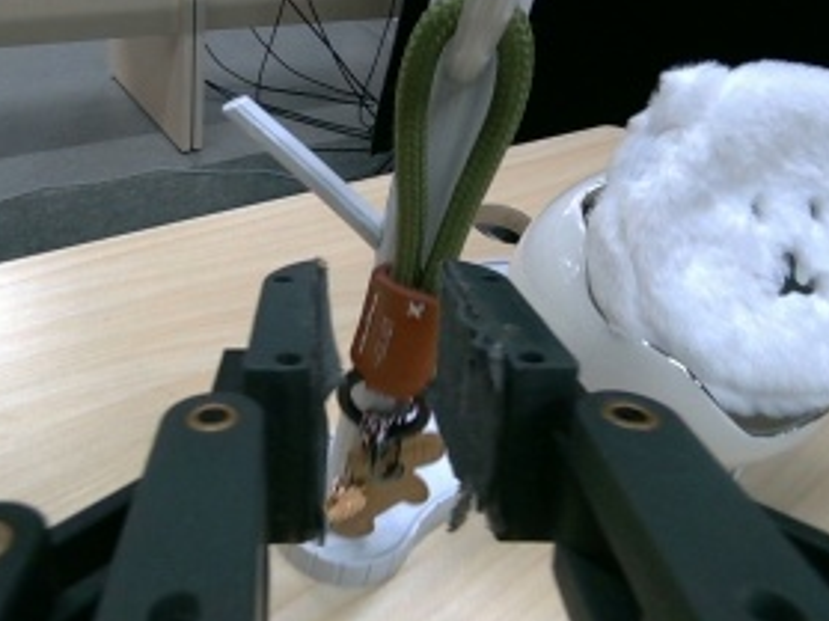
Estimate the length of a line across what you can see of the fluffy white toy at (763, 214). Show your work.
Physical size ~ 12.7 cm
Edge pixels: (763, 63), (763, 414)
Size in the image = 414 - 63 = 351 px
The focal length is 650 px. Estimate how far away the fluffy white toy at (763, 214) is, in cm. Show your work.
Distance from the camera = focal length * physical size / size in the image = 650 * 12.7 / 351 = 23.5 cm
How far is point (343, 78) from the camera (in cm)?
206.4
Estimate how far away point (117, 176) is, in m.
1.610
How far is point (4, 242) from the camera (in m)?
1.350
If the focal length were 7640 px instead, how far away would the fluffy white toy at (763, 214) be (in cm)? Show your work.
Distance from the camera = focal length * physical size / size in the image = 7640 * 12.7 / 351 = 276.4 cm
